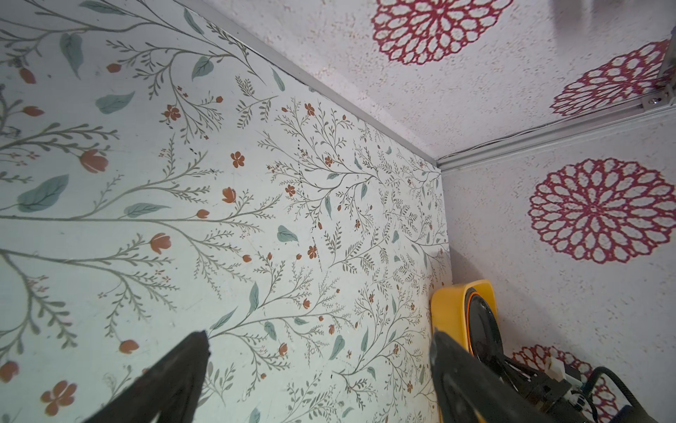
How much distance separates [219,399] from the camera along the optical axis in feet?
0.705

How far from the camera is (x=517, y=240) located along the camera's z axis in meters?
0.594

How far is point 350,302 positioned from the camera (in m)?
0.348

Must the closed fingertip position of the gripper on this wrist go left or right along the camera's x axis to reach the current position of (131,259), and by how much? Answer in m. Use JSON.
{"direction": "left", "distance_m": 0.147}

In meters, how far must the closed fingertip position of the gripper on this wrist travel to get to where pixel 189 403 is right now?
0.047

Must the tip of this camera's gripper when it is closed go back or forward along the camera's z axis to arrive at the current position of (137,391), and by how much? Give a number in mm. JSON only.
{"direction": "back", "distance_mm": 29}

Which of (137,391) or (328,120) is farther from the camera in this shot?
(328,120)

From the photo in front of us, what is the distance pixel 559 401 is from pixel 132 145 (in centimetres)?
71.6

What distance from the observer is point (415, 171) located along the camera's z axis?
1.865 ft

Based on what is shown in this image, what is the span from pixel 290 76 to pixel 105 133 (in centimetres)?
22.8

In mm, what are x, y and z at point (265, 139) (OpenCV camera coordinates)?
(-64, -81, 291)

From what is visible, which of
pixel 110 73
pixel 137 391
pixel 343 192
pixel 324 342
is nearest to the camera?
pixel 137 391

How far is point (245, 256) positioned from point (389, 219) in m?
0.299

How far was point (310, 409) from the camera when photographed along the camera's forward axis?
27.7cm

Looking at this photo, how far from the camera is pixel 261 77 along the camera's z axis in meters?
0.299

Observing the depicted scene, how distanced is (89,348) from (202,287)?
0.262 feet

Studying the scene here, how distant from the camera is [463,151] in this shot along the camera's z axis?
2.241 feet

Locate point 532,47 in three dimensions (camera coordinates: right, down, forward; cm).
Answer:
(33.1, -23.2, 36.2)

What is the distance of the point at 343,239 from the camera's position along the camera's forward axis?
359 mm

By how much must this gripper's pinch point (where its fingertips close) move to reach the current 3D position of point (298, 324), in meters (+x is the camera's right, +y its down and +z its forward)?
(-0.022, 0.078, 0.189)

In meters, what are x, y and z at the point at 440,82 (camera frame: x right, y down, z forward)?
(0.225, -0.218, 0.431)

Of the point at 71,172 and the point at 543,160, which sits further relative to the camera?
the point at 543,160

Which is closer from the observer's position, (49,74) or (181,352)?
(181,352)

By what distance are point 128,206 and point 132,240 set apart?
26mm

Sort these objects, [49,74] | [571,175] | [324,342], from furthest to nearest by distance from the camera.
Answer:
[571,175], [324,342], [49,74]

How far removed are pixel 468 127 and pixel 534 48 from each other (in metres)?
0.213

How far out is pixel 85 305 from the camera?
0.547ft
